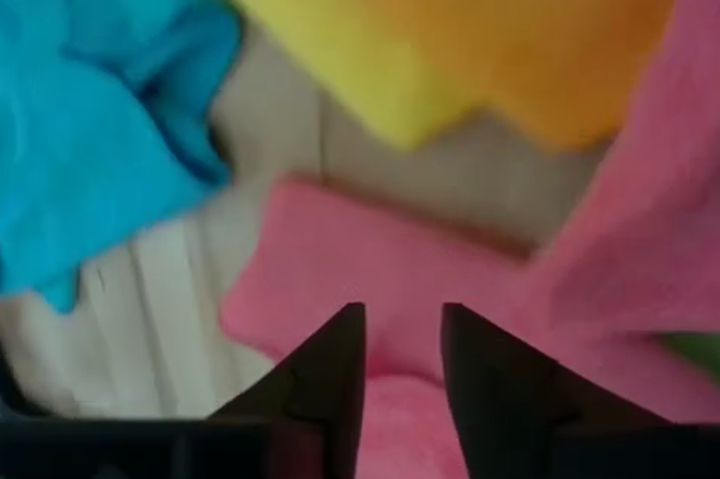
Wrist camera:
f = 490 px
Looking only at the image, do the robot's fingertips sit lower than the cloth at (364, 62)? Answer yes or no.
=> yes
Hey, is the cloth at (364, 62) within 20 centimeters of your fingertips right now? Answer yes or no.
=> yes
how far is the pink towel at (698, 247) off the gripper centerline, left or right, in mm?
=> right: 79 millimeters
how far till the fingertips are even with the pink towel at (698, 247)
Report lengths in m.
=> about 0.025 meters
